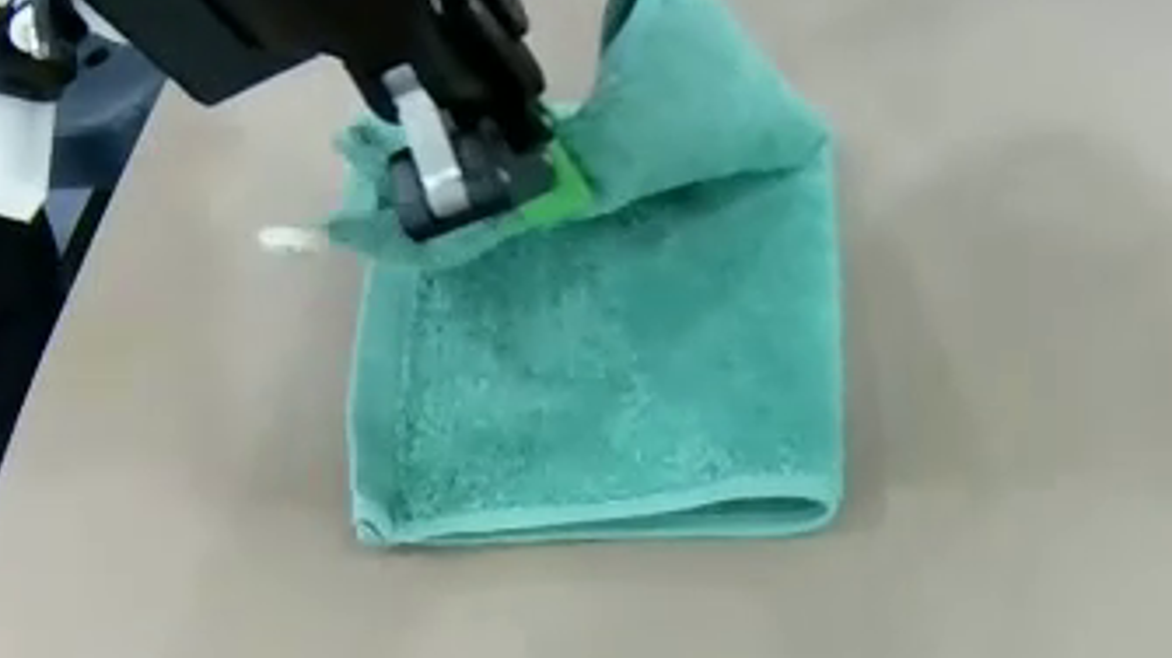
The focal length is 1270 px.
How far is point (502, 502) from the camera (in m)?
0.417
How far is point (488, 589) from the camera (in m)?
0.412
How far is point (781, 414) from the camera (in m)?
0.416
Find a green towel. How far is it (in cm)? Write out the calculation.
Location: (617, 372)
Opposite edges: (370, 271), (838, 253)
Apparent size = √((838 − 370)² + (271 − 253)²) = 468 px
Real size ≈ 17.4 cm
Distance from the camera = focal length × real size / apparent size = 1270 × 17.4 / 468 = 47.2 cm
